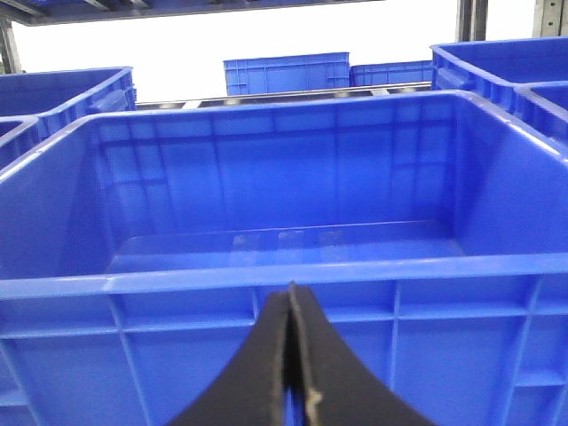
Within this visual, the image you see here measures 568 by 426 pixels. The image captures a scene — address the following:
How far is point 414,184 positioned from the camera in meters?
0.512

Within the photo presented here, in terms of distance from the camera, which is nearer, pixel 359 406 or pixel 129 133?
pixel 359 406

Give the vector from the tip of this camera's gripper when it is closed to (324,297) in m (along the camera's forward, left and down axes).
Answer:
(0.090, -0.017, 0.013)

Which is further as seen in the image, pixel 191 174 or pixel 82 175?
pixel 191 174

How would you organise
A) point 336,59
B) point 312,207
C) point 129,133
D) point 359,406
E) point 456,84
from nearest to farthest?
point 359,406 < point 129,133 < point 312,207 < point 456,84 < point 336,59

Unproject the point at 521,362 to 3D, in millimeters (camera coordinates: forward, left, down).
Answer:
(227, -121, 82)

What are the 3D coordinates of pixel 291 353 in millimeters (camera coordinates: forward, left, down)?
(96, -1, 33)

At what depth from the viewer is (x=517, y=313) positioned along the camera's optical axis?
0.209 m

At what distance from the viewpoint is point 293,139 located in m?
0.488

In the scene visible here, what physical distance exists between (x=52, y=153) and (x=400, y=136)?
13.91 inches

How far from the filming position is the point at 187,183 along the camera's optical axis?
0.512 meters

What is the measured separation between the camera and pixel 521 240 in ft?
1.154

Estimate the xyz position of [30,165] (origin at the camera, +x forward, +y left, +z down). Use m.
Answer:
(0.368, 0.216, -0.032)

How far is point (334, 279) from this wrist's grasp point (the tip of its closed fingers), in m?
0.084

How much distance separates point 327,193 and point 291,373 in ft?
1.397

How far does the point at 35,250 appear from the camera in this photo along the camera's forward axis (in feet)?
1.195

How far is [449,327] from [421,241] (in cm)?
29.0

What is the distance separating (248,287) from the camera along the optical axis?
0.666 ft

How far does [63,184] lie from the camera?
0.416m

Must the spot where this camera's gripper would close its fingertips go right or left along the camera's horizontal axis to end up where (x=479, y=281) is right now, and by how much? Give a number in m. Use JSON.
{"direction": "right", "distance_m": 0.089}

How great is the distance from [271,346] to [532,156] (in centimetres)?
31.6

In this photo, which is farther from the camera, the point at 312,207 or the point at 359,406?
the point at 312,207

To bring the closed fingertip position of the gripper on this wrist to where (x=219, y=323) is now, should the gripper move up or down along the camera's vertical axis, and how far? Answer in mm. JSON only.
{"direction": "down", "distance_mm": 27}

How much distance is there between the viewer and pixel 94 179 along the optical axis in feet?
1.571

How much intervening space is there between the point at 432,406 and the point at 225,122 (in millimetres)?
344

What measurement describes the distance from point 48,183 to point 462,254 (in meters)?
0.415

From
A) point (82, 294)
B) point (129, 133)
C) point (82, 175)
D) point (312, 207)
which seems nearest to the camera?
point (82, 294)
